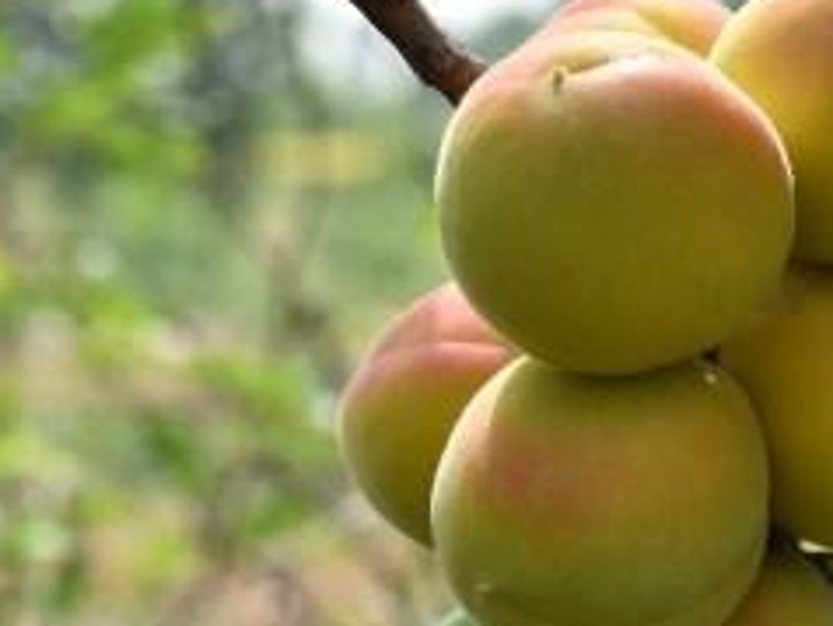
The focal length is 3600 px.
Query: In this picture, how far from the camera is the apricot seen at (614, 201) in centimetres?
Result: 45.7 centimetres
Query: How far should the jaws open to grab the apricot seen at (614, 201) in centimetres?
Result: 4.6 centimetres
